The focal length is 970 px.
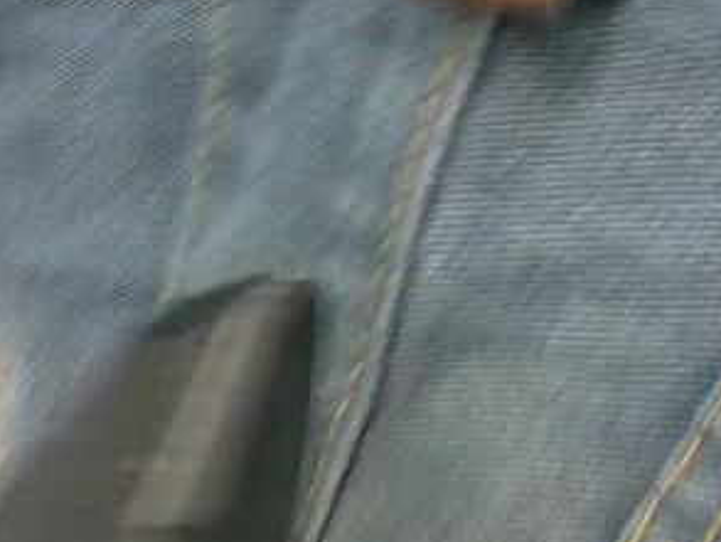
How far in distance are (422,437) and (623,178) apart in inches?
1.54

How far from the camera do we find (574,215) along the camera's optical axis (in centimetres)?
11.2

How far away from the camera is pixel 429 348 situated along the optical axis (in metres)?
0.114

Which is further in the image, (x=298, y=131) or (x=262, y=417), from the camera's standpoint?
(x=298, y=131)

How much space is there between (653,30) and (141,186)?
69 mm

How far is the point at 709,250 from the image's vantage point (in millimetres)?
106

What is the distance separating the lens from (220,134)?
0.422 feet

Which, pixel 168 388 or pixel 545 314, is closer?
pixel 168 388

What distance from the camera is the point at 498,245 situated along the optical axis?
11.1 centimetres

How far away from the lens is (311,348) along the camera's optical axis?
0.089 metres

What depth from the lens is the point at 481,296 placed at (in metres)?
0.112

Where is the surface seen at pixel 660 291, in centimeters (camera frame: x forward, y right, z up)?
(10.6, 3.4, -0.2)

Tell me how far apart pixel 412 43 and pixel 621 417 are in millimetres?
52

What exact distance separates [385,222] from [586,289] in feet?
0.082

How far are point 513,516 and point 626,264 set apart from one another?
1.24 inches

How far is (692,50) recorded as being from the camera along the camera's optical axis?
11.4 cm

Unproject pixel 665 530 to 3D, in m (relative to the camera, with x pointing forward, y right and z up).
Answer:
(0.102, 0.034, -0.029)

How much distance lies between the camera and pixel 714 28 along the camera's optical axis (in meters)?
0.113

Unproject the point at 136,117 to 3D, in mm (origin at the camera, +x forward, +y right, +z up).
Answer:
(133, -29, 20)

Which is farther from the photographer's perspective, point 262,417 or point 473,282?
point 473,282
